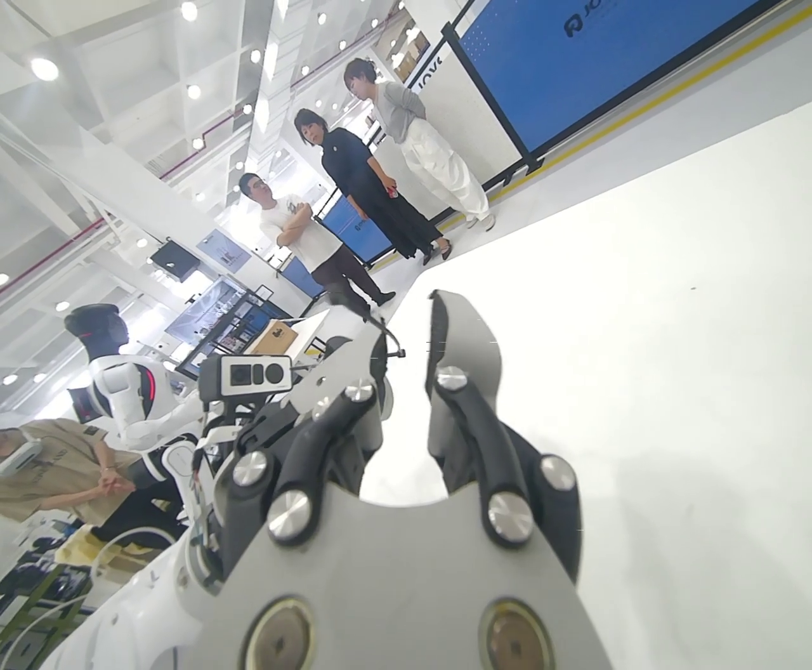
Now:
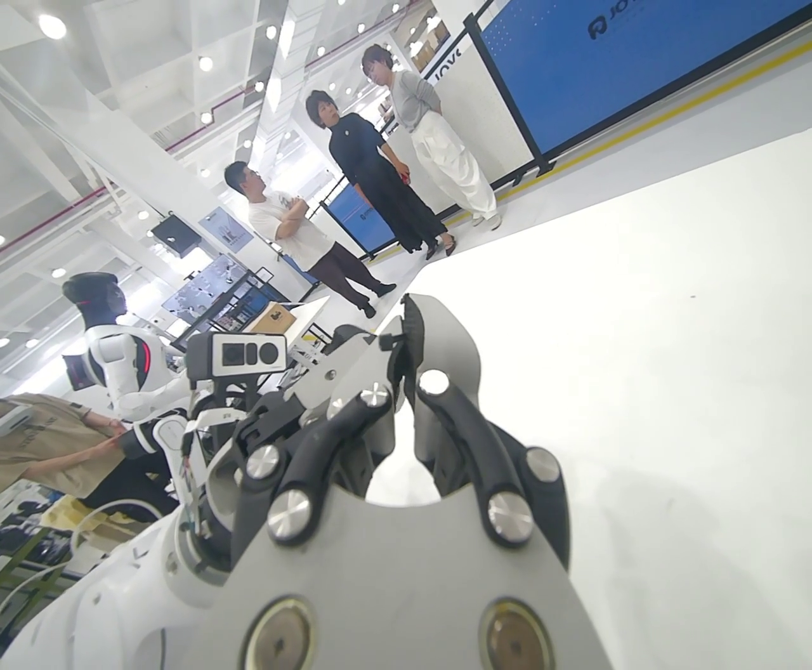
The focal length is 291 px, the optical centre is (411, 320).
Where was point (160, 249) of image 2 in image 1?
[160, 274]
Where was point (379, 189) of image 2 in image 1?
[371, 200]
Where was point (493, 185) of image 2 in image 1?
[485, 186]
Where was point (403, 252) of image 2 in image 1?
[400, 259]
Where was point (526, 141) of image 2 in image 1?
[512, 141]
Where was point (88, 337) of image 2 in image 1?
[92, 370]
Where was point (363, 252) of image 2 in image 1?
[361, 262]
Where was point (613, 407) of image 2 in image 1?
[619, 403]
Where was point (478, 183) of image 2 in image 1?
[469, 185]
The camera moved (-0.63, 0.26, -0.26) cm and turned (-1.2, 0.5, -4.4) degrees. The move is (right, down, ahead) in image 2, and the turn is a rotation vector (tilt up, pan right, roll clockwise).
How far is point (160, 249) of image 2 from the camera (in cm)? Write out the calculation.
Same point in image 1: (160, 274)
Lens distortion: too large to triangulate
Depth by eye ≈ 425.5 cm
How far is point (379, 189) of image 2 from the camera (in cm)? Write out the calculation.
Same point in image 1: (371, 200)
Lens distortion: small
Corrected for the turn = (371, 200) rotated by (1.2, -0.5, 4.4) degrees = (378, 190)
Disparity in x = 378 − 379 = -1 px, too small to triangulate
Depth by eye ≈ 233.0 cm
